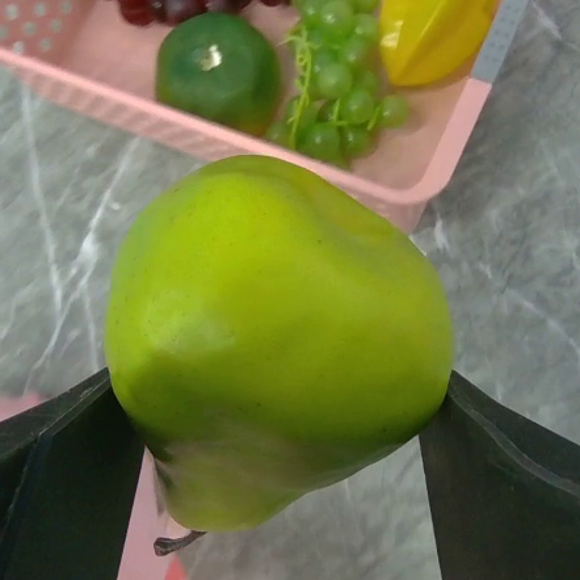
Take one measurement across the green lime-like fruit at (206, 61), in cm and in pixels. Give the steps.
True size: about 7.1 cm
Endpoints: (160, 45), (281, 88)
Size in the image = sqrt((281 - 160)^2 + (88 - 45)^2) = 128 px
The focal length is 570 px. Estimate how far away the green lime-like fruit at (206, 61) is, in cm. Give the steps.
Depth = focal length * true size / size in the image = 570 * 7.1 / 128 = 31.6 cm
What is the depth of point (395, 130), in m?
0.331
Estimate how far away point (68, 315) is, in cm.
35.4
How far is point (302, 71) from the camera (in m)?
0.302
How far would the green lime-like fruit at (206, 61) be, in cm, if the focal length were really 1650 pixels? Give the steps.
Depth = focal length * true size / size in the image = 1650 * 7.1 / 128 = 91.5 cm
